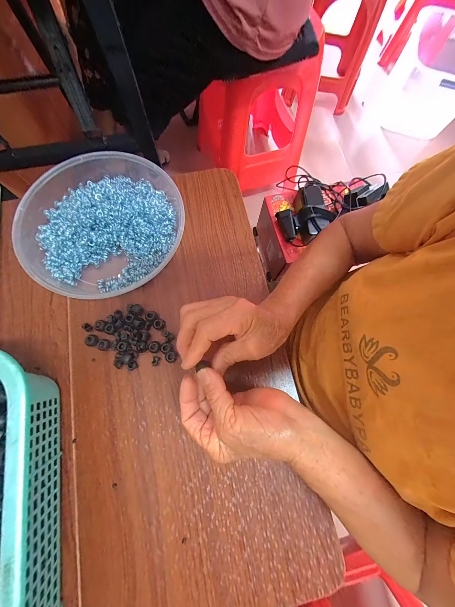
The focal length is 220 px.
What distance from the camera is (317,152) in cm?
114.3

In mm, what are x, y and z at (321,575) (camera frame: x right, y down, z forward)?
(103, 297, 247)

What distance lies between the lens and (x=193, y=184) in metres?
0.370

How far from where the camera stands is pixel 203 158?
1081mm

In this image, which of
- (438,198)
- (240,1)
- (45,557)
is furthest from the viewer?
(240,1)

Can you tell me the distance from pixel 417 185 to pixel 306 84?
68.0 cm

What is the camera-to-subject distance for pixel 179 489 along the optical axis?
26.4 centimetres

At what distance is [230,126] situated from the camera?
30.54 inches

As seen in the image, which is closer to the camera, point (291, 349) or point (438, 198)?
point (438, 198)

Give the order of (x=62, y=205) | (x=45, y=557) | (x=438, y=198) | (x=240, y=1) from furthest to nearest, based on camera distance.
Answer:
(x=240, y=1) → (x=62, y=205) → (x=45, y=557) → (x=438, y=198)

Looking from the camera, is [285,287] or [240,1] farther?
[240,1]

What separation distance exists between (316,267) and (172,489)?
326 millimetres

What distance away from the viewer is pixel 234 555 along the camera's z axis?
252 mm

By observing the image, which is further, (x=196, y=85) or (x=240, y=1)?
(x=196, y=85)

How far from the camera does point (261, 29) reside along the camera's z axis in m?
0.437

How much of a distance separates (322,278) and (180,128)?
1088 mm

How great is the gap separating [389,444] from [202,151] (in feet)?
4.028

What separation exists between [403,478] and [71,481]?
0.346 meters

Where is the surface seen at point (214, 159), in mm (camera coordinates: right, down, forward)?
(-57, -646, 972)

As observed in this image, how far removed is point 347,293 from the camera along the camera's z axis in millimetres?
261

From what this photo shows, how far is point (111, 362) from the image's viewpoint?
0.295 m

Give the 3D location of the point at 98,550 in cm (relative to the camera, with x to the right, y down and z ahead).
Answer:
(-14.3, 27.2, 24.6)

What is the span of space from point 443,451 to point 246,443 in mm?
145
